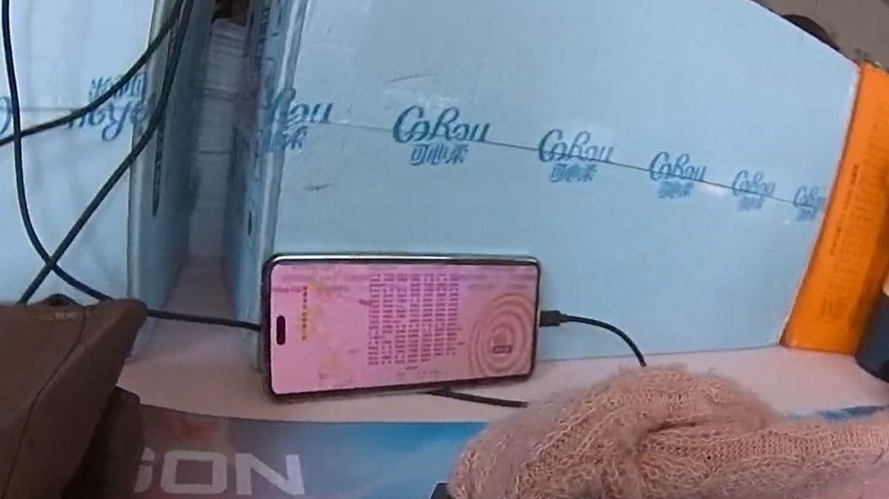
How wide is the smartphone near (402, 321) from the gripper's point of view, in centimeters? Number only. 7.2
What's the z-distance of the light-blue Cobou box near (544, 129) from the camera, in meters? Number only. 0.339
